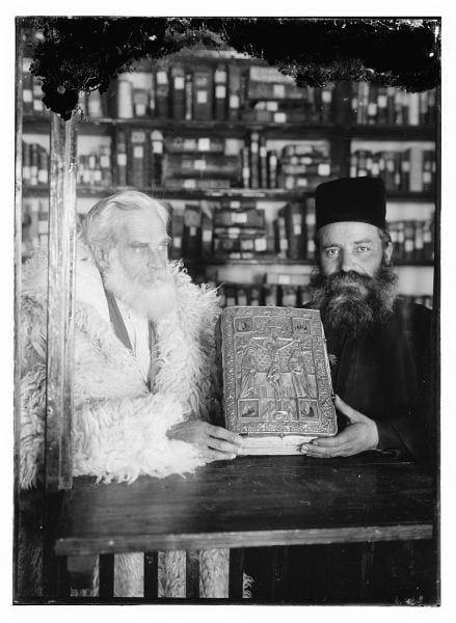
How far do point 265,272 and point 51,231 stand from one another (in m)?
1.79

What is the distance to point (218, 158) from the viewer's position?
2.64 meters

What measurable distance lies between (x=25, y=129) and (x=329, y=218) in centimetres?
148

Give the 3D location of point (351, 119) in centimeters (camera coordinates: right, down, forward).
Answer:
(60, -93, 267)

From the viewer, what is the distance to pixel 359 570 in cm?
132

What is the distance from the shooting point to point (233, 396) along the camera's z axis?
4.44ft

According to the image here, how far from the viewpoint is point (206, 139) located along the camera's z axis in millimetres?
2580

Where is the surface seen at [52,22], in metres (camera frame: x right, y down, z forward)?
(-0.44, -0.72, 1.37)

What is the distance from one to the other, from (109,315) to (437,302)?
0.85 metres

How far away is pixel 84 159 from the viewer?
8.34 ft

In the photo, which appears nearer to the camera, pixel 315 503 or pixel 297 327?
pixel 315 503

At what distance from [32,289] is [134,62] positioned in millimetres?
659

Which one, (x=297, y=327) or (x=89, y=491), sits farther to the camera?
(x=297, y=327)

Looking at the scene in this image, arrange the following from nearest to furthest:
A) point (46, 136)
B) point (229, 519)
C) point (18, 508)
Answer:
point (229, 519) → point (18, 508) → point (46, 136)

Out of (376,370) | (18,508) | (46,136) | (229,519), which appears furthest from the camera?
(46,136)

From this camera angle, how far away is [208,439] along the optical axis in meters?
1.32

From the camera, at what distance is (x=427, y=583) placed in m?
1.37

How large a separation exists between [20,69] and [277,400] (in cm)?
103

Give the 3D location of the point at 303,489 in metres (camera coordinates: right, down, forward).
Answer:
(0.16, 0.39, 1.20)

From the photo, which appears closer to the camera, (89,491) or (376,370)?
(89,491)

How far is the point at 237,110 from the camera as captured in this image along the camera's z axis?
105 inches

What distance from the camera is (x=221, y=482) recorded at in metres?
1.22

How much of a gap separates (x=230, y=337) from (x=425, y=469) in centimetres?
58
